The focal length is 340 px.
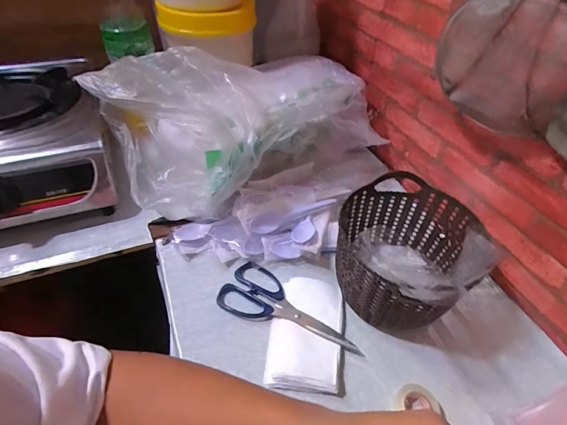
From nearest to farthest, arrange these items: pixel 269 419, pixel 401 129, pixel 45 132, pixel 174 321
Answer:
pixel 269 419, pixel 174 321, pixel 45 132, pixel 401 129

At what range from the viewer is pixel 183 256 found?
1.542ft

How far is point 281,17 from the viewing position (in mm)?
620

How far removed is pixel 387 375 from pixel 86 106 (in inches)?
21.11

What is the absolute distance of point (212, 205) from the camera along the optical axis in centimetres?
46.3

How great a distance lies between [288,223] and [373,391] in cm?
23.7

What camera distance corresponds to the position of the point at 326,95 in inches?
19.62

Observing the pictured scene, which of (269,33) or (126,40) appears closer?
(126,40)

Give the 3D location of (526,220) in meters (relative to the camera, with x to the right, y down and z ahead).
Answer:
(0.297, 0.009, 0.414)

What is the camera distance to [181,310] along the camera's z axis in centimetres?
42.2

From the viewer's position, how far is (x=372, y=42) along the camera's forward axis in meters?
0.563

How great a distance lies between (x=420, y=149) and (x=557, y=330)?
0.976 feet

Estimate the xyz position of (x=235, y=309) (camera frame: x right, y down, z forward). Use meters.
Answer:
(-0.061, 0.122, 0.426)

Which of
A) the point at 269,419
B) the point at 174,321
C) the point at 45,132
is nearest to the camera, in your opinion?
the point at 269,419

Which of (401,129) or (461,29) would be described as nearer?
(461,29)

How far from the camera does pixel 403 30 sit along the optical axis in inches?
19.56

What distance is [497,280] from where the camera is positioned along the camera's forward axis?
46.7cm

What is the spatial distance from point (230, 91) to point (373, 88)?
0.287 m

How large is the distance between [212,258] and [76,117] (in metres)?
0.281

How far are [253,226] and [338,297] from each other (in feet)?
0.480

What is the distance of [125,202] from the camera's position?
49.2 cm

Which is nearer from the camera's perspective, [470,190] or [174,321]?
[174,321]

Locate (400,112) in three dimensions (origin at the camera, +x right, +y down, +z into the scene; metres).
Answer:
(0.191, -0.163, 0.552)
